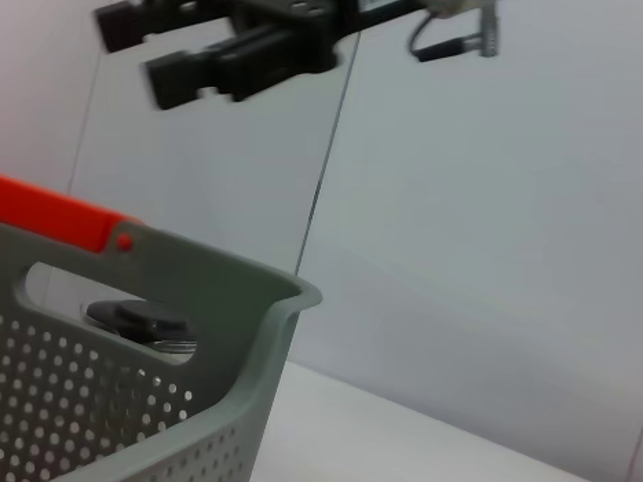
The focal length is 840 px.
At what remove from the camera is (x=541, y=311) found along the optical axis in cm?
85.2

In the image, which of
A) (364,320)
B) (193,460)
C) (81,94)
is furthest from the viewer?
(364,320)

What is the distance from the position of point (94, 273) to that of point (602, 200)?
1.814ft

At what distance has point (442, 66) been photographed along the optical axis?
859 millimetres

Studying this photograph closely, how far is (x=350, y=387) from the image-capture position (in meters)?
0.900

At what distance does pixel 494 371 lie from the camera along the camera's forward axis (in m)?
0.871

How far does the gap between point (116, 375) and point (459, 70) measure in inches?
21.27

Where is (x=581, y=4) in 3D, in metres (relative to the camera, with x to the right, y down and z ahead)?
(0.253, -0.230, 0.814)

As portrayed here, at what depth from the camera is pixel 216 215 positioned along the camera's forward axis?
0.765 meters

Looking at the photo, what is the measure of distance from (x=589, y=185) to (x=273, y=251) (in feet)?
1.079

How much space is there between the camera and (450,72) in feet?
2.812

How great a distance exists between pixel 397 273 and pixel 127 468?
0.664 metres

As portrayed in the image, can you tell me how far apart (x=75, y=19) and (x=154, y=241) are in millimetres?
182

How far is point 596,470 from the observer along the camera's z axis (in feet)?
2.775

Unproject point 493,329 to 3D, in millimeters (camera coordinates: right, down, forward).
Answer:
(178, 92, 868)

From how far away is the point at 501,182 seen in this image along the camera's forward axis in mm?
852

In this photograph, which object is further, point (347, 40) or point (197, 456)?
point (347, 40)

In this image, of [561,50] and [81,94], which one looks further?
[561,50]

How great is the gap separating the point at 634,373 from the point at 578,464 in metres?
0.108

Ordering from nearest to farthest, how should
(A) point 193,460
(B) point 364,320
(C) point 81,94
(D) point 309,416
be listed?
(A) point 193,460, (C) point 81,94, (D) point 309,416, (B) point 364,320

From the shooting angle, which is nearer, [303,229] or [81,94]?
[81,94]

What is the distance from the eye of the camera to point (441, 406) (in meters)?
0.890

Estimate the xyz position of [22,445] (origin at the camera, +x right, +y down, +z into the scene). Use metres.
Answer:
(-0.159, 0.109, 0.455)
